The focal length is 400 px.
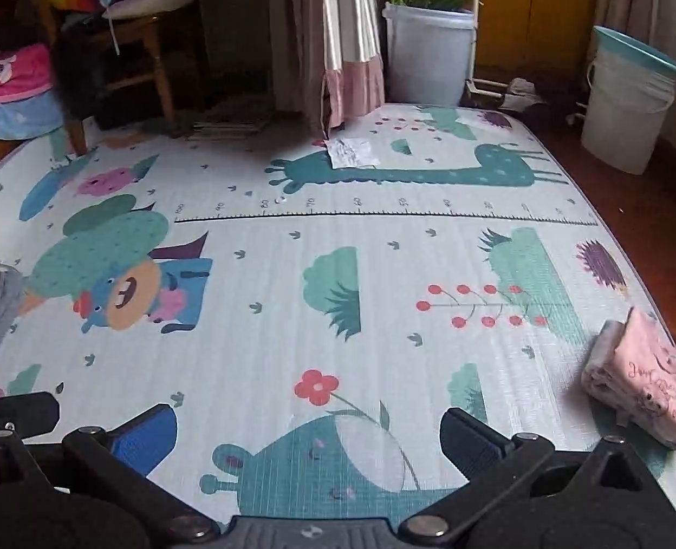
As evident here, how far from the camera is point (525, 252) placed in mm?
718

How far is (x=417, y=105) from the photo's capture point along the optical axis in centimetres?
125.4

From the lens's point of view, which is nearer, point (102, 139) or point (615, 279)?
point (615, 279)

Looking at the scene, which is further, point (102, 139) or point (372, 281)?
point (102, 139)

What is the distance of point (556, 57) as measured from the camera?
1.310 meters

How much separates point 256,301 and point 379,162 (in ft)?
1.664

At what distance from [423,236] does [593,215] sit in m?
0.469

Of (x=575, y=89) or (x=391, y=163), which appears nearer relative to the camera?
(x=391, y=163)

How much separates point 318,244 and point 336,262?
0.059m

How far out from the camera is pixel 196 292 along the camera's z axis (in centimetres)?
64.2

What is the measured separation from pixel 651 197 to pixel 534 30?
811 mm

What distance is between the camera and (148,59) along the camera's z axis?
3.188ft

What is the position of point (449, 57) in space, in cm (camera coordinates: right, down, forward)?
(36.9, -71.4, 114.6)

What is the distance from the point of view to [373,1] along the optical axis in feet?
2.919

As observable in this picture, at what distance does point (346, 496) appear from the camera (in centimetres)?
41.0

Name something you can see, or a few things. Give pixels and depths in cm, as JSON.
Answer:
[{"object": "mat", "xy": [260, 360], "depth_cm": 54.7}]

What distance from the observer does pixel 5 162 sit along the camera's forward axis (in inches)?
30.44

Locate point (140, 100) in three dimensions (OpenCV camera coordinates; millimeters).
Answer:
(-698, -648, 1236)
